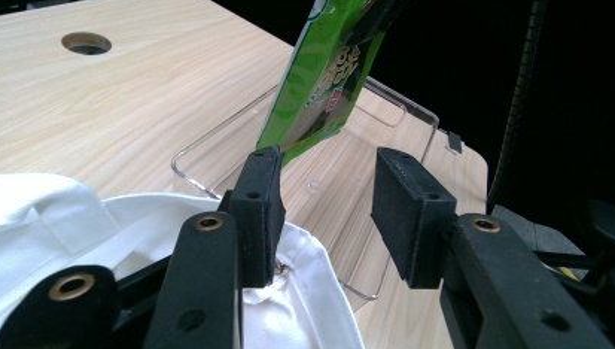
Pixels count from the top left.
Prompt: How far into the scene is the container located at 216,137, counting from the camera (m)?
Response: Maybe 0.344 metres.

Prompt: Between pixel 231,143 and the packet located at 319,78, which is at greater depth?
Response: Pixel 231,143 is further away.

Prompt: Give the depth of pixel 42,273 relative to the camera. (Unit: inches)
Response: Around 5.9 inches.

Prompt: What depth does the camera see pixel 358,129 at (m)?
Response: About 0.442 metres.

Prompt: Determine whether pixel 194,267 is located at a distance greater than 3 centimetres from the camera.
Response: yes

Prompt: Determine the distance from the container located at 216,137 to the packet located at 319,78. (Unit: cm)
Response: About 18.7 centimetres.

